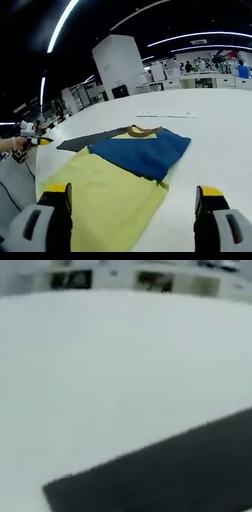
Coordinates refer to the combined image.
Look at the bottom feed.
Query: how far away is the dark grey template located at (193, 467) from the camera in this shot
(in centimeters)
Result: approx. 22.5 cm
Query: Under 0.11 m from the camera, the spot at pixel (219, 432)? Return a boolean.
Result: false
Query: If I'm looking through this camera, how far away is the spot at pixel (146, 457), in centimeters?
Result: approx. 24.1 cm
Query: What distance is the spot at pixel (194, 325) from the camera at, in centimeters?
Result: approx. 61.4 cm
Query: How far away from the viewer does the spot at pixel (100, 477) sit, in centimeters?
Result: approx. 22.1 cm
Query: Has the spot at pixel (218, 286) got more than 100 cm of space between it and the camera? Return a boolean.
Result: true
